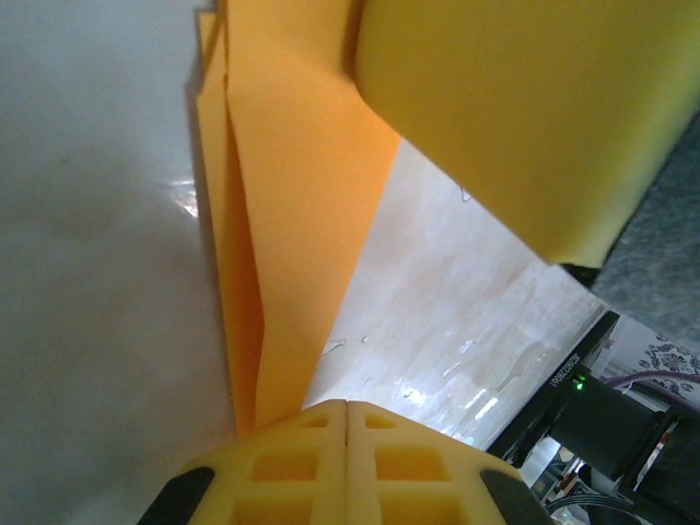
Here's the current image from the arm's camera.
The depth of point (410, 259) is 10 cm.
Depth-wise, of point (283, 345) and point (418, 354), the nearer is point (283, 345).
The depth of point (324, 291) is 8 cm.
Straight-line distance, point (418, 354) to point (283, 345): 6 cm.
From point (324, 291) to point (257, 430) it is 3 cm.
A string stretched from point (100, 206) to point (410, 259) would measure 7 cm.
